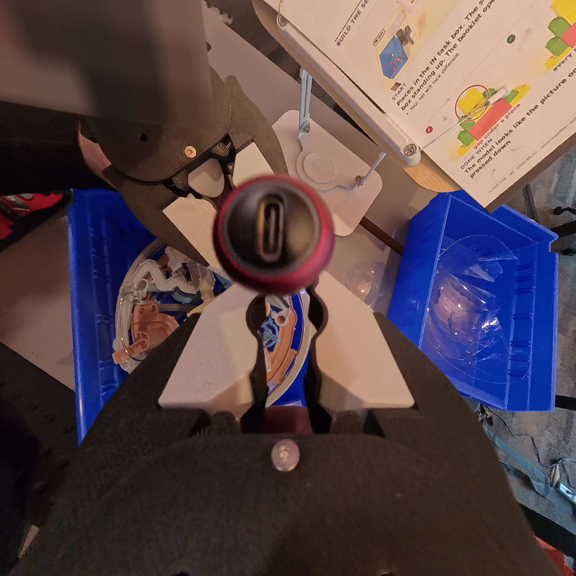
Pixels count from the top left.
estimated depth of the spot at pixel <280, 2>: 0.246 m.
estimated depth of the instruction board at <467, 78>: 0.233 m.
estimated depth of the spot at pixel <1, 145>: 0.176 m.
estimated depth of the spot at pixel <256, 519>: 0.041 m.
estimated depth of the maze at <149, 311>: 0.254 m.
